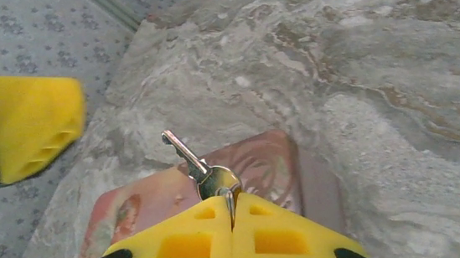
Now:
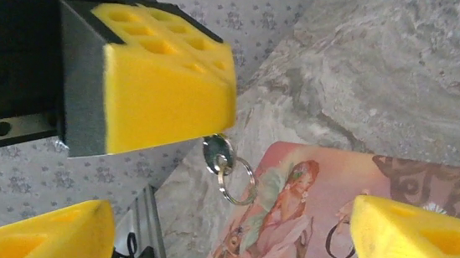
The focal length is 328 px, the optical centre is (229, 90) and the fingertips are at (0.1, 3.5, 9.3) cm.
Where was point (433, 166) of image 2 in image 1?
[215, 152]
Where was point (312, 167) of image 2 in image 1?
[135, 200]
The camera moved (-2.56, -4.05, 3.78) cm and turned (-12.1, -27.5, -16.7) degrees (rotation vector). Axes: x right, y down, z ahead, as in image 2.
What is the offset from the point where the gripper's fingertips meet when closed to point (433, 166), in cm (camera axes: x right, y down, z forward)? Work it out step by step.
Same point in image 1: (215, 152)
Lens distortion: small
With the camera's turn undone = (215, 152) rotated by (12.1, 27.5, 16.7) degrees = (370, 101)
Shift in y = 101 - 166 = -65 px
Pixels from centre = 101 - 90 = 11 px
Depth = (focal length * move down - pixels from centre * move ahead) / shift = (328 * (-4.05) - 11 * 3.78) / (-65) = (-1328.4 - 41.58) / (-65) = -1369.98 / (-65) = 21.1 cm
Right of the camera ≈ 13.3 cm
Down from the camera ≈ 5.0 cm
Offset = (right, down, depth) - fingertips = (13.3, 5.0, 21.1) - (0.1, 3.5, 9.3) = (13.2, 1.5, 11.8) cm
Between the fingers? no
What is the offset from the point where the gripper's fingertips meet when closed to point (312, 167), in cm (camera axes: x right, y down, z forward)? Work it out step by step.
Same point in image 1: (135, 200)
Lens distortion: small
With the camera's turn undone = (135, 200) rotated by (12.1, 27.5, 16.7) degrees = (279, 118)
Shift in y = 118 - 167 = -49 px
Pixels from centre = 118 - 90 = 28 px
Depth = (focal length * move down - pixels from centre * move ahead) / shift = (328 * (-4.05) - 28 * 3.78) / (-49) = (-1328.4 - 105.84) / (-49) = -1434.24 / (-49) = 29.3 cm
Right of the camera = (x - centre x) * depth / focal length = (312 - 229) * 29.3 / 328 = 7.4 cm
Down from the camera = (y - centre y) * depth / focal length = (167 - 90) * 29.3 / 328 = 6.9 cm
Offset = (right, down, depth) - fingertips = (7.4, 6.9, 29.3) - (0.1, 3.5, 9.3) = (7.3, 3.4, 20.0) cm
Between the fingers? no
